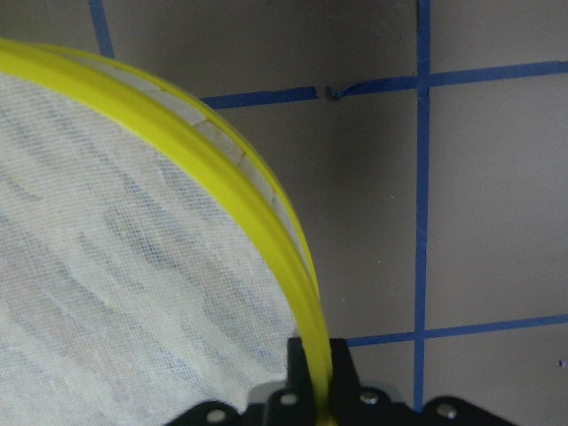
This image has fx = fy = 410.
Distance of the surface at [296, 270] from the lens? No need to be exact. ~11 cm
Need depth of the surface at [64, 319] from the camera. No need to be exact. ~16 cm
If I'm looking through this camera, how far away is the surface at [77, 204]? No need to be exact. ~15 cm
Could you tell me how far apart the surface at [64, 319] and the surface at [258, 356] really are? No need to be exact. ~8 cm
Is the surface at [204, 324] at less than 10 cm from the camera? No
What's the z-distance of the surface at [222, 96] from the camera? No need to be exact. ~32 cm
